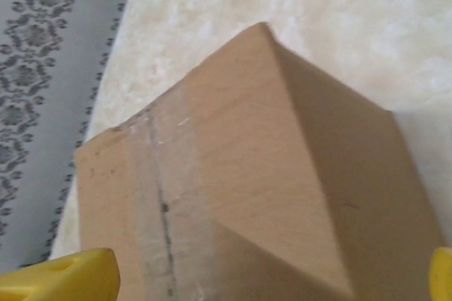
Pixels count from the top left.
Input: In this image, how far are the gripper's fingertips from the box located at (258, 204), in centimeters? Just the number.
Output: 2.7
